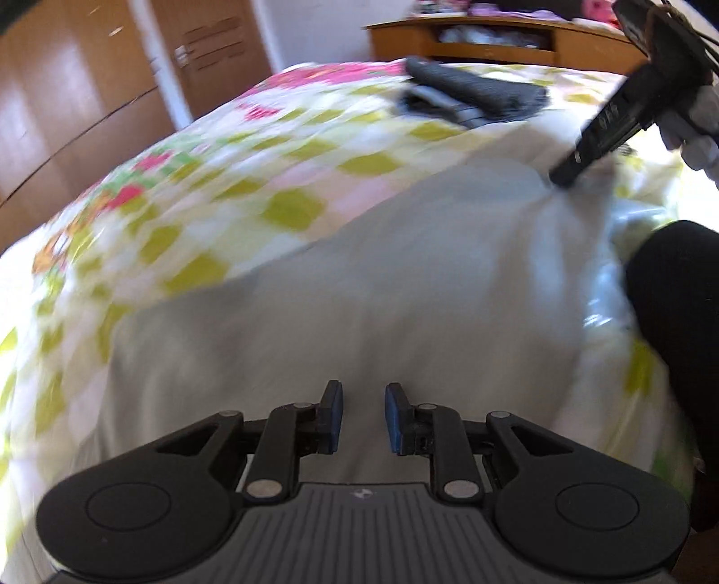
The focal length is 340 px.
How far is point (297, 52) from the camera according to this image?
2.294 m

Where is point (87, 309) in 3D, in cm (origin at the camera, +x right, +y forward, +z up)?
(-28.9, 26.7, 0.2)

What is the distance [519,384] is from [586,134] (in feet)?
0.631

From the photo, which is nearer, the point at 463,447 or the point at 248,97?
the point at 463,447

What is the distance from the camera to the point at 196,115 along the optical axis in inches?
88.87

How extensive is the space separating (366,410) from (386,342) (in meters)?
0.040

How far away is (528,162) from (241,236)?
288 mm

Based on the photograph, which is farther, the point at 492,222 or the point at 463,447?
the point at 492,222

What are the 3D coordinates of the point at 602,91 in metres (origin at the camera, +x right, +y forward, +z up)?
(0.528, 0.469, 0.482)

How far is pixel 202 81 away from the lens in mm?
2117

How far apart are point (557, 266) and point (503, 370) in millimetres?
94

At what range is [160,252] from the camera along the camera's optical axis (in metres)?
0.308

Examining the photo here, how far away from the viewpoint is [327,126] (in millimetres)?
459

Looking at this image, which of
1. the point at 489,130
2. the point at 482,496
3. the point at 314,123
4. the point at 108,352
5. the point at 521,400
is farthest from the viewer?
the point at 314,123

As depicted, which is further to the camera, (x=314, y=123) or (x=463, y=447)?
(x=314, y=123)

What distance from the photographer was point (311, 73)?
0.994m

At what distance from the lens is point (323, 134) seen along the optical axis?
0.436m

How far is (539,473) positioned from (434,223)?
0.681 ft

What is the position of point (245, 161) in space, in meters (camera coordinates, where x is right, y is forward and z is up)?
(-0.168, 0.431, 0.217)

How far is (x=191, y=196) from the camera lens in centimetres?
39.0

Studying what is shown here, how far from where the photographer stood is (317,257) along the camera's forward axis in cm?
23.3

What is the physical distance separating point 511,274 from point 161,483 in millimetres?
206

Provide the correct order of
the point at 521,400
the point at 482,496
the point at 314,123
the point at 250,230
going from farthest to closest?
1. the point at 314,123
2. the point at 250,230
3. the point at 521,400
4. the point at 482,496
